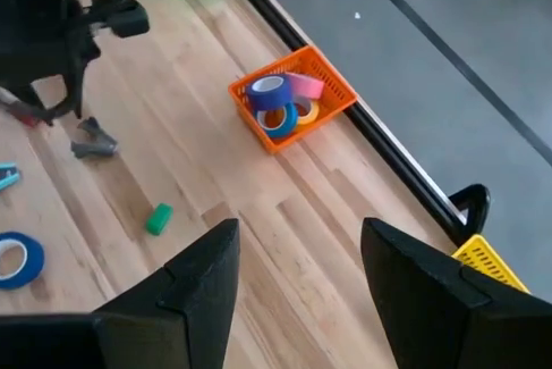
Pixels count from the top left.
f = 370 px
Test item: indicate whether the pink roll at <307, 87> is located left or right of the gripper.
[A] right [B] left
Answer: [A] right
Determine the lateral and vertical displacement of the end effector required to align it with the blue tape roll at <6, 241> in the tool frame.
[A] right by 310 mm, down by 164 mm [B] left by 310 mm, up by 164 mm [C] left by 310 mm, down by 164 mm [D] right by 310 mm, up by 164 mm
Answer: [C] left by 310 mm, down by 164 mm
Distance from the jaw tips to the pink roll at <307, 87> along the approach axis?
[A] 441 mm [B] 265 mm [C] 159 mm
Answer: [A] 441 mm
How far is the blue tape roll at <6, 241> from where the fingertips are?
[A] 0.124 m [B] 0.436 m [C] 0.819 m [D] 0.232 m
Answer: [B] 0.436 m
